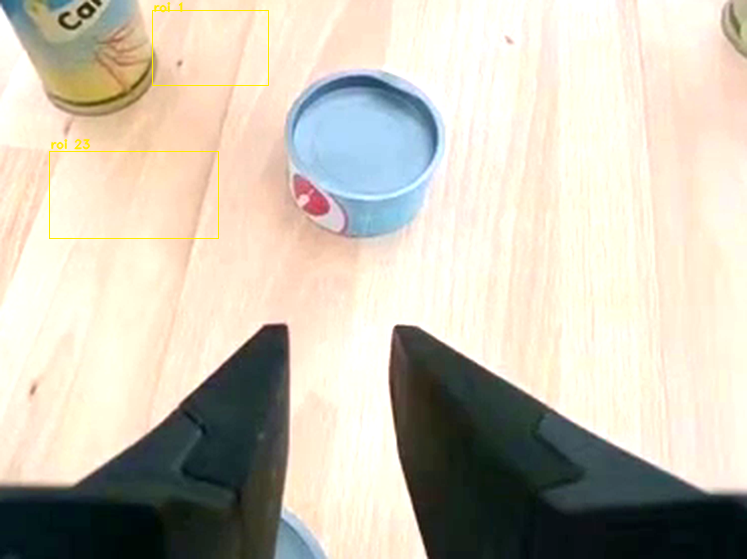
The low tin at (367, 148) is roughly 6.2 centimetres across.
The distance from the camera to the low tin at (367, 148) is 27.1 centimetres.
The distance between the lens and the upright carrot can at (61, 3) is 29.8 centimetres.
